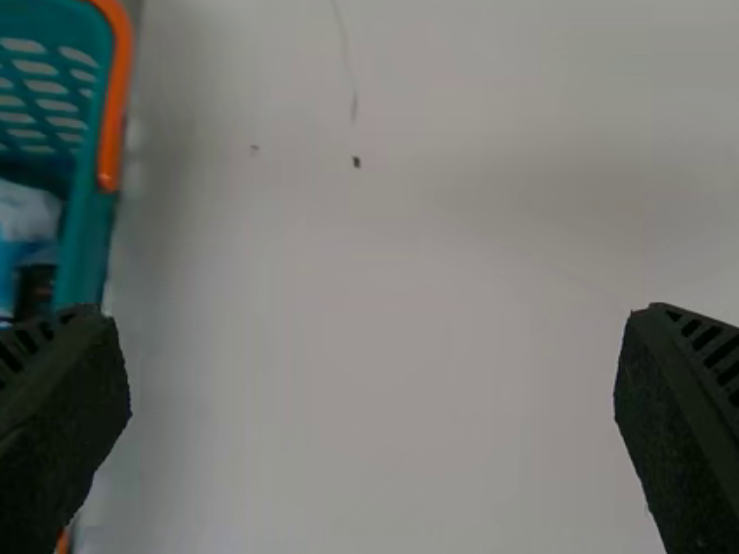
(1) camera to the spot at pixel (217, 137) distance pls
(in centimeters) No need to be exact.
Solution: 39 cm.
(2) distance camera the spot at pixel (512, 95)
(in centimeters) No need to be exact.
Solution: 41 cm.
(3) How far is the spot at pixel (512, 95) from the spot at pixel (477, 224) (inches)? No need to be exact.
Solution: 4 in.
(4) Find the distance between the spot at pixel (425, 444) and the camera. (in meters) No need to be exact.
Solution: 0.35 m.
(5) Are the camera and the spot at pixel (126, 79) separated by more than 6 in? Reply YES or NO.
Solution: YES.
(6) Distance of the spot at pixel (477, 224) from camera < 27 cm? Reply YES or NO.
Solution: NO.
